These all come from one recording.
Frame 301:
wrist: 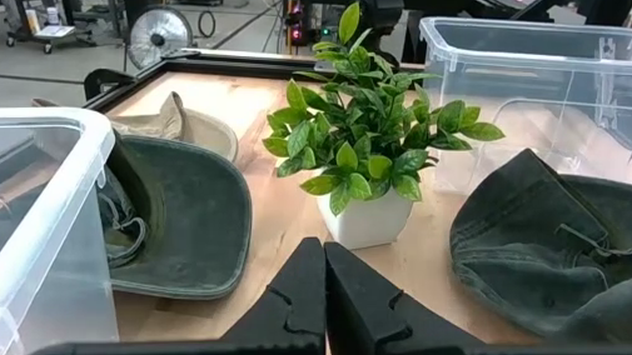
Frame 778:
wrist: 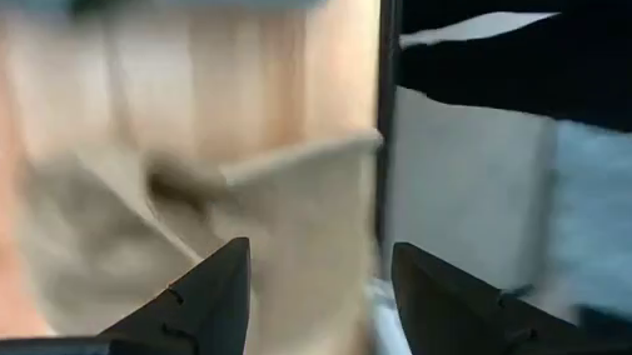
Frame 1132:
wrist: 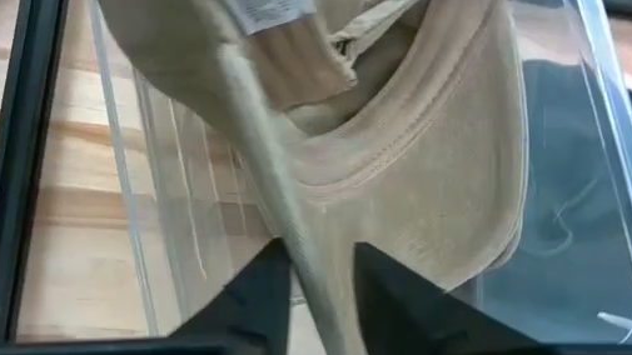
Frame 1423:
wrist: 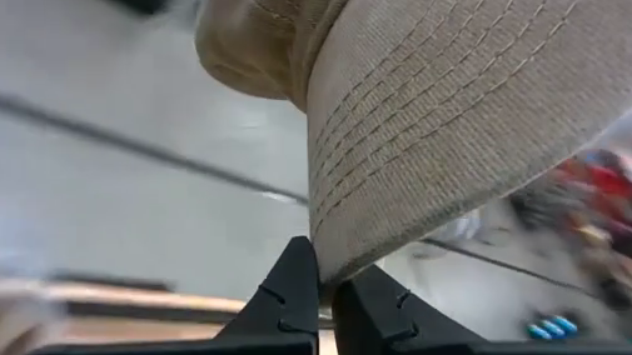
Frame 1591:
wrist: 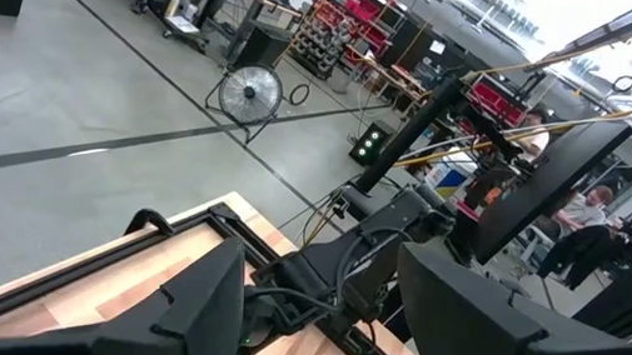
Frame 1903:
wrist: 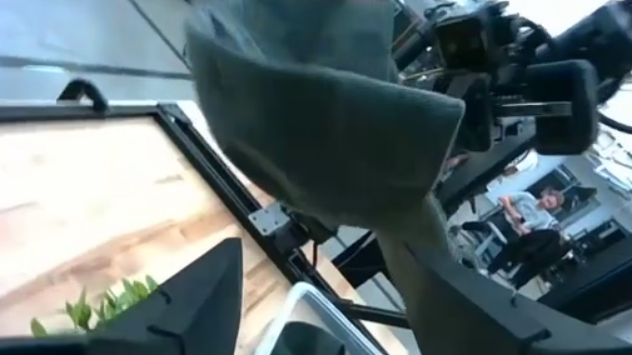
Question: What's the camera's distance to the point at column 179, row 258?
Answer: About 0.59 m.

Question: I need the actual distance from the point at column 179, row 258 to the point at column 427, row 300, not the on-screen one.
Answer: About 0.56 m.

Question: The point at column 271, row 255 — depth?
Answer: About 0.76 m.

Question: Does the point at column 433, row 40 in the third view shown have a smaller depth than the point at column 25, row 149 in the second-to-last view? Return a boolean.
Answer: True

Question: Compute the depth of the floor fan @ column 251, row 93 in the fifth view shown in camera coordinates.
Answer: About 3.22 m.

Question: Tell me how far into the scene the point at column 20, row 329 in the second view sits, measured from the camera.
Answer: About 0.21 m.

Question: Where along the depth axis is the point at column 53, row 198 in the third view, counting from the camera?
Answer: About 0.25 m.

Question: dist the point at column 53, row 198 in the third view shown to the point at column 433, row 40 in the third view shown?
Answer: About 0.25 m.

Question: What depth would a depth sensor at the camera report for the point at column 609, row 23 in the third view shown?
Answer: About 0.35 m.

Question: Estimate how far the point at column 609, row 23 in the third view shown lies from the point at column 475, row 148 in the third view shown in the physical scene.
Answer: About 0.27 m.

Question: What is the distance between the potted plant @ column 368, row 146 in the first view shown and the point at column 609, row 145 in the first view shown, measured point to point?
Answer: About 0.28 m.

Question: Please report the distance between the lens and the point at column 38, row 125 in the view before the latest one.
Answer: About 2.10 m.

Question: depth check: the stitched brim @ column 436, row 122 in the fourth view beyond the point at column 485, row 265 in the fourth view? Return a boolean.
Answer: False

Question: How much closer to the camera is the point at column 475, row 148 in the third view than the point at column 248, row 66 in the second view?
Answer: 0.07 m.

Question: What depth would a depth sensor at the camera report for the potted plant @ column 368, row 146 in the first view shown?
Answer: About 0.29 m.

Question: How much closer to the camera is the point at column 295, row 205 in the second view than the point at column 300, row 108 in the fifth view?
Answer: 4.42 m.

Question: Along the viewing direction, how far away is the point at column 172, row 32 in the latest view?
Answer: About 3.43 m.

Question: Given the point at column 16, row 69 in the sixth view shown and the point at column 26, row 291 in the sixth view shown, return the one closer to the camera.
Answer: The point at column 26, row 291 in the sixth view shown.

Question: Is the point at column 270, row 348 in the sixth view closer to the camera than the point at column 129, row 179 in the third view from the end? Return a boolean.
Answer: True

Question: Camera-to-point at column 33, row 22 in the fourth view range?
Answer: About 1.87 m.

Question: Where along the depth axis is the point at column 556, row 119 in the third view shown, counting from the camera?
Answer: About 0.32 m.

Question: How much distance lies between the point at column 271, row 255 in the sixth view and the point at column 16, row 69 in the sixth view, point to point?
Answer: About 1.85 m.

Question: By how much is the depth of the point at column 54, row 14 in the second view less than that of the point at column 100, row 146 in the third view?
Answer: 0.07 m.

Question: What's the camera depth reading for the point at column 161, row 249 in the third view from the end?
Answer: About 1.66 m.

